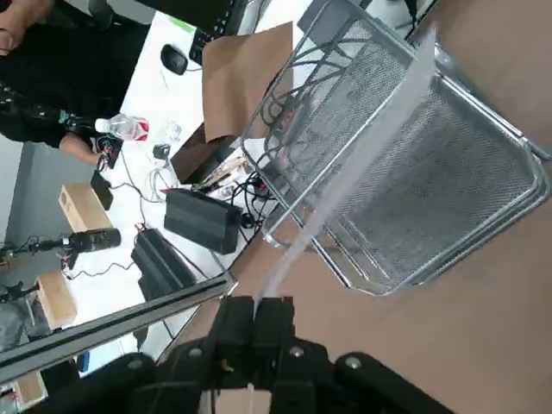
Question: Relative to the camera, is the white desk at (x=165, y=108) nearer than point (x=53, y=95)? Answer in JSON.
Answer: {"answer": true}

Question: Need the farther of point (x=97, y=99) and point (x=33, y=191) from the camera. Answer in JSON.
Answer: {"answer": "point (x=33, y=191)"}

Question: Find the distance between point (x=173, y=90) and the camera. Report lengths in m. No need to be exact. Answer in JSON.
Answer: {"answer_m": 1.0}

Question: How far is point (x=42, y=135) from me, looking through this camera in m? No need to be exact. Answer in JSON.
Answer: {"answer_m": 1.5}

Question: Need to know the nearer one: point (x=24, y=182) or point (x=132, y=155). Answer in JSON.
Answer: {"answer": "point (x=132, y=155)"}

